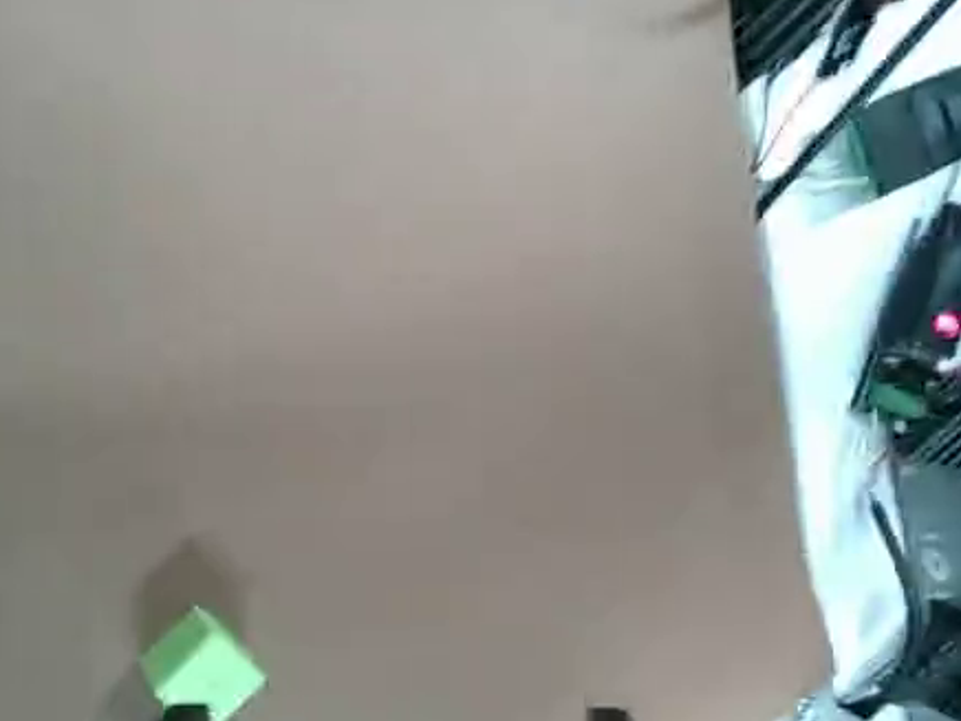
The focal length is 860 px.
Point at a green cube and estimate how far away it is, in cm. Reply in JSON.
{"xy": [203, 664], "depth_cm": 19.5}
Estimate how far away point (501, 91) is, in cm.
22.9
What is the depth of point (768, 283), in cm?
29.6
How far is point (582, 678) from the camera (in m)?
0.293
